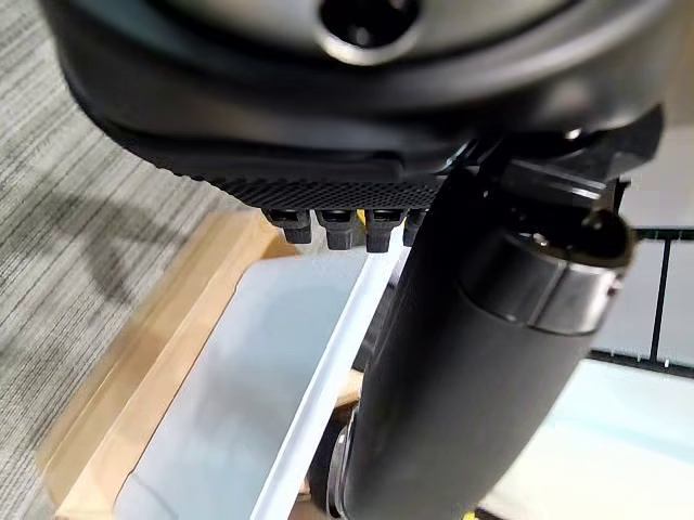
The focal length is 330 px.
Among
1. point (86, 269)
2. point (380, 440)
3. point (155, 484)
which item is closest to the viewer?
point (380, 440)

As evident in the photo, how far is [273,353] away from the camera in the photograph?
409 millimetres

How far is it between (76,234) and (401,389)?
658 mm

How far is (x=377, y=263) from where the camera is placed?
366 millimetres

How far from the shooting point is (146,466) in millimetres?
459

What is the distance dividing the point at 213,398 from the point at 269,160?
46.4 cm

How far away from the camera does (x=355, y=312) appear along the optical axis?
35.6 cm

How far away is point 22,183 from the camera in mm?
477

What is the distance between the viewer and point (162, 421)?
0.49 m

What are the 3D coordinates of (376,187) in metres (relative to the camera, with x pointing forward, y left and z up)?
(0.086, -0.004, 0.022)

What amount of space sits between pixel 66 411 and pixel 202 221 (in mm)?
391

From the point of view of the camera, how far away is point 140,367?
1.628 ft

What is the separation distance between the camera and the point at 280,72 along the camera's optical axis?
0.05 metres

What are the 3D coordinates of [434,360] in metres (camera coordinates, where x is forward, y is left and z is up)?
(0.074, -0.016, -0.020)

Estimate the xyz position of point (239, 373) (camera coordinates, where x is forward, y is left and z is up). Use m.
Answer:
(0.437, 0.164, -0.134)

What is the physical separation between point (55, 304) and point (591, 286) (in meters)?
0.70

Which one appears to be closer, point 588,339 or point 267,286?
point 588,339

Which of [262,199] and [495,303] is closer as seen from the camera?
[495,303]

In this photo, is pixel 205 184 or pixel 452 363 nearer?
pixel 452 363

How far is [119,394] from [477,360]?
0.59 m

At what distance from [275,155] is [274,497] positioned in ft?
1.10

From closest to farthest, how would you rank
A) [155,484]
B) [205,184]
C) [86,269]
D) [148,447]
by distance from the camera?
[155,484] → [148,447] → [86,269] → [205,184]

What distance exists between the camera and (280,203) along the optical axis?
0.10m
